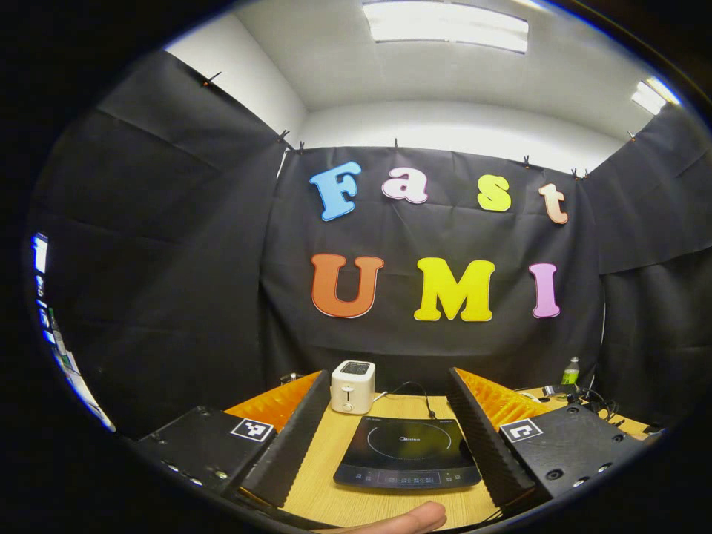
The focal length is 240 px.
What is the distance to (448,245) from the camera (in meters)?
0.955

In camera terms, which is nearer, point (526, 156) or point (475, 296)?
point (475, 296)

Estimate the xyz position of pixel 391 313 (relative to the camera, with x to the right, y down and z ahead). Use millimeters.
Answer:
(141, 211, 923)

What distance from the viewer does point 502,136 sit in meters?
1.379

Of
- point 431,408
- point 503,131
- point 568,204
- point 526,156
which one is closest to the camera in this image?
point 431,408

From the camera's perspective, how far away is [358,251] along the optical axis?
3.301 ft

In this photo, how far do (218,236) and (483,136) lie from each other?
1.950 m

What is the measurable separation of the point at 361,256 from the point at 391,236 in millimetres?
158

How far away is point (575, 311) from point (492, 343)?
0.449m

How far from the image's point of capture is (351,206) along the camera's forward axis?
106.3 centimetres

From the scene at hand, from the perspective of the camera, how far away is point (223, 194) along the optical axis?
786 millimetres

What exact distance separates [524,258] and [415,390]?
0.810 meters

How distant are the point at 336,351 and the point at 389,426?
18.47 inches

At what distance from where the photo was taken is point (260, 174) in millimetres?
970

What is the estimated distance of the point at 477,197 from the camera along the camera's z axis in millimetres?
988

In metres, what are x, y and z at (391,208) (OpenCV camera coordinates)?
(0.153, -0.299, 1.032)

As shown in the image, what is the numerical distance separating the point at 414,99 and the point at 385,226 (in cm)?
175.1

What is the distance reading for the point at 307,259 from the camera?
3.382 feet

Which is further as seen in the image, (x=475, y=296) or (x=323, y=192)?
(x=323, y=192)

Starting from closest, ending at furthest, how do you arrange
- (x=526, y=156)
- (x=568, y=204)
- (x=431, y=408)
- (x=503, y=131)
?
(x=431, y=408) < (x=568, y=204) < (x=526, y=156) < (x=503, y=131)

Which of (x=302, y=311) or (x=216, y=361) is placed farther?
(x=302, y=311)

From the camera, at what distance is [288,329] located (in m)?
0.953

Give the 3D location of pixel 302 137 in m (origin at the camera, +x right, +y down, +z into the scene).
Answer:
(-0.503, -1.245, 1.724)
